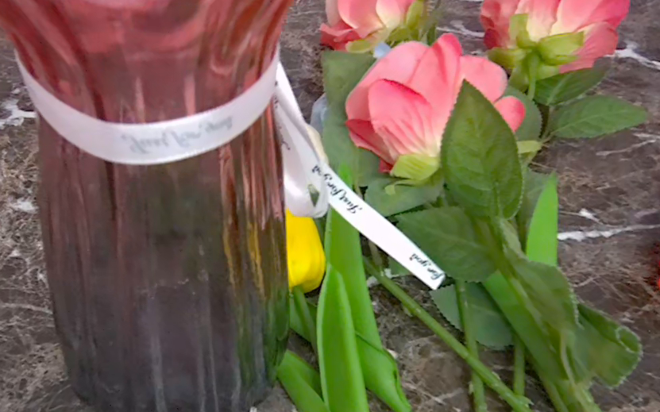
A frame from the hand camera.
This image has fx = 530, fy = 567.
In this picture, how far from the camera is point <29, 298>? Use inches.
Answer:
About 10 in
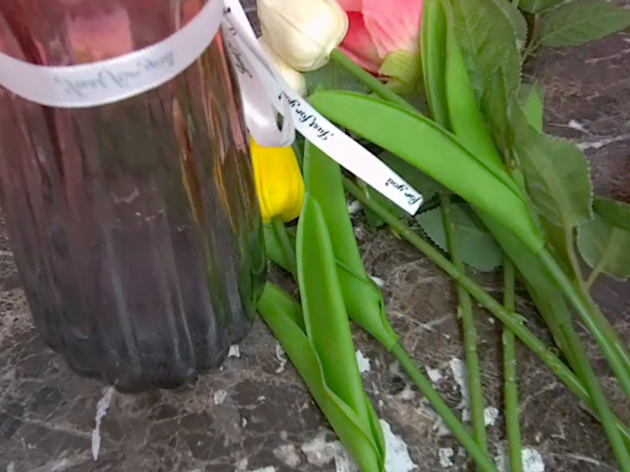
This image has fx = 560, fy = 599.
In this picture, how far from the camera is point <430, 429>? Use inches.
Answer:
About 10 in
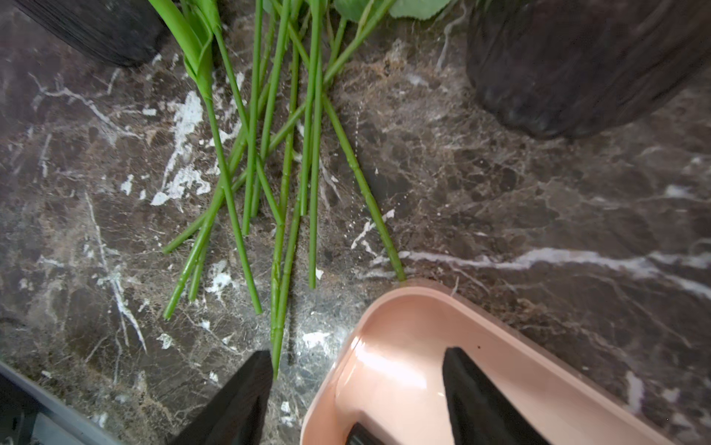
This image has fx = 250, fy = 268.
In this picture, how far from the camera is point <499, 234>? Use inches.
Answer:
About 6 in
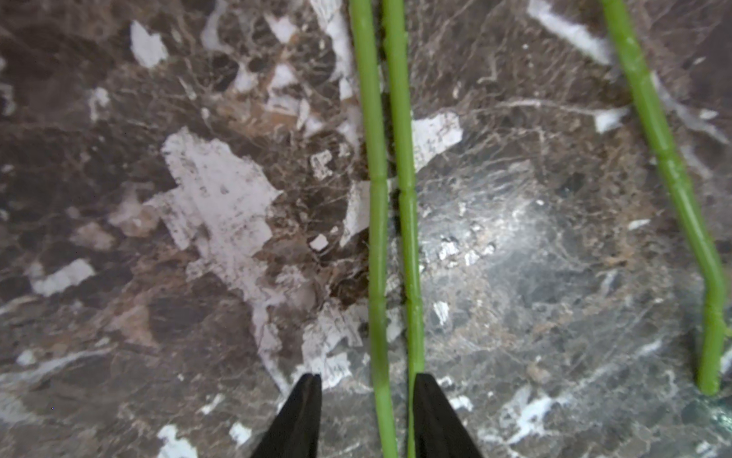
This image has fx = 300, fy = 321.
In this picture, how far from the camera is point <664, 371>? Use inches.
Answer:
About 5 in
